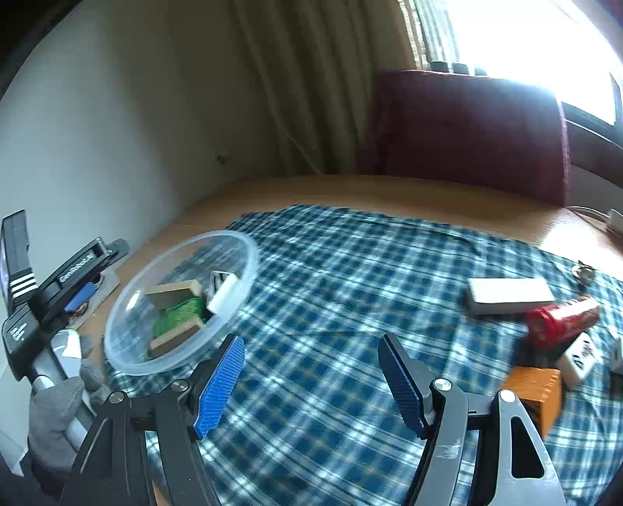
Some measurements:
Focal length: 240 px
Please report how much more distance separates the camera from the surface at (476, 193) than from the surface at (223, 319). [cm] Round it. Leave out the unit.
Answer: 15
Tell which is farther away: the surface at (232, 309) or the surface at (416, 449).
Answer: surface at (232, 309)
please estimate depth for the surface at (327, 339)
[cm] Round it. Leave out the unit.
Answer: 19
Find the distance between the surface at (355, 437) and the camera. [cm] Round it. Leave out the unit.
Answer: 12
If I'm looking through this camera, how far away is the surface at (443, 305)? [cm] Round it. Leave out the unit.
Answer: 18
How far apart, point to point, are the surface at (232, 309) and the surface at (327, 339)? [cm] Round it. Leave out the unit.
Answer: 8
